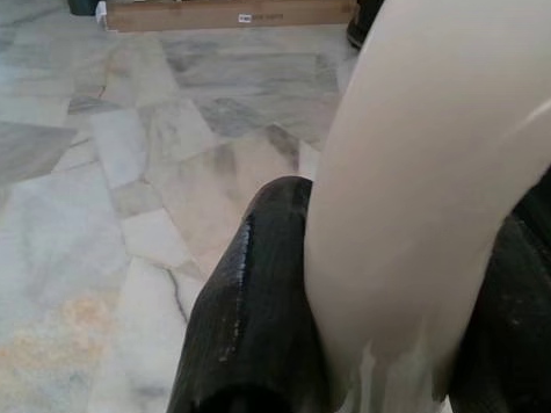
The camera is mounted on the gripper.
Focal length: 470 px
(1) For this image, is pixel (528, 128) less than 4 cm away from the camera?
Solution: No
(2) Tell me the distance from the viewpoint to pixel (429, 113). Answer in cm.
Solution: Roughly 8 cm
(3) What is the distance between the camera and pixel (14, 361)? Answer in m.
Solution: Roughly 0.86 m
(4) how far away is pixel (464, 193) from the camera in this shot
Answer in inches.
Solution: Roughly 3 in
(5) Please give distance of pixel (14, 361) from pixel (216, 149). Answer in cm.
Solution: Roughly 69 cm
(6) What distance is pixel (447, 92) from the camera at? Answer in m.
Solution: Roughly 0.08 m
